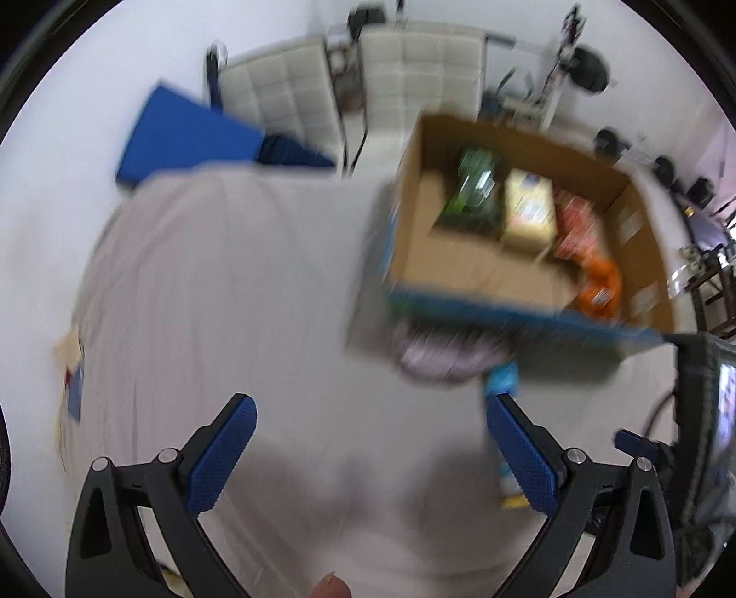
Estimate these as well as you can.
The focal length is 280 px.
Along the viewing direction, how far away is the spot at <404, 523>, in centimeters? Roughly is fine. Just the number. 23
Which is closer: the spot at <272, 255>, the spot at <570, 110>? spot at <272, 255>
Which is at a greater distance from the camera, the spot at <346, 448> or the spot at <274, 252>? spot at <274, 252>
the camera and the spot at <243, 296> more than 20cm apart? Yes.
Depth to the spot at <262, 99>, please. Answer in centimeters. Roughly is fine. Just the number. 67
What's the distance between the spot at <346, 448> and the spot at <262, 99>, in centimeters? Roughly is fine. Just the number. 97
